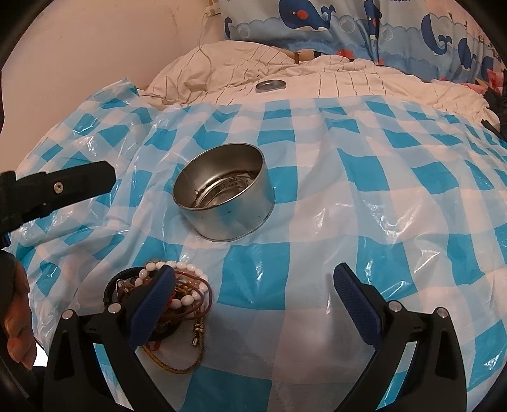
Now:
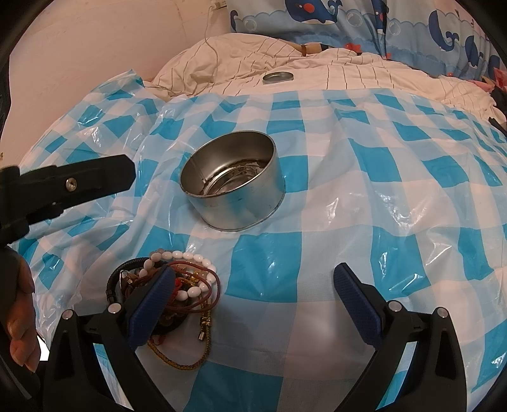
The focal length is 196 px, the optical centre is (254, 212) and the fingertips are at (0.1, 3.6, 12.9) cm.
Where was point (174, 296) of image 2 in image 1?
[168, 304]
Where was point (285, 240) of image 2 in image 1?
[274, 250]
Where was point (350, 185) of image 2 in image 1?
[337, 196]
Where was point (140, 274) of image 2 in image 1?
[136, 283]
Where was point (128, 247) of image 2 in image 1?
[124, 257]
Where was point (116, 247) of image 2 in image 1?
[112, 256]
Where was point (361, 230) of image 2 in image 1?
[347, 240]
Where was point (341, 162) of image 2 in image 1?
[329, 173]
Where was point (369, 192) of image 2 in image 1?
[356, 202]
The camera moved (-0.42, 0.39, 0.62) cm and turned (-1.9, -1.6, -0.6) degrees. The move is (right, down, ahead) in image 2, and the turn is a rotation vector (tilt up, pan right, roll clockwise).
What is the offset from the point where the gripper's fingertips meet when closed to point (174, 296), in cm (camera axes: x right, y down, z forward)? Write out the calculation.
In image 1: (168, 304)
Lens distortion: too large to triangulate
Estimated depth: about 11.8 cm
Right of the camera: about -5.5 cm
Down from the camera: about 5.8 cm
From the fingertips = (right, down, depth) - fingertips = (-5.5, 5.8, 11.8) - (0.1, 3.6, 12.9) = (-5.6, 2.2, -1.1) cm
Between the fingers? no
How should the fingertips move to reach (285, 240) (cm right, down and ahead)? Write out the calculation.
In image 1: (274, 250)
Lens distortion: small
Corrected for the turn = (274, 250) rotated by (1.9, 1.6, 0.6) degrees = (279, 244)
Disparity in x = 279 - 285 = -6 px, too small to triangulate
Estimated depth: about 14.3 cm
Right of the camera = (x - centre x) * depth / focal length = (285 - 254) * 14.3 / 196 = 2.3 cm
Down from the camera = (y - centre y) * depth / focal length = (240 - 212) * 14.3 / 196 = 2.0 cm
From the fingertips = (right, down, depth) - fingertips = (2.3, 2.0, 14.3) - (0.1, 3.6, 12.9) = (2.2, -1.6, 1.4) cm
Between the fingers? no
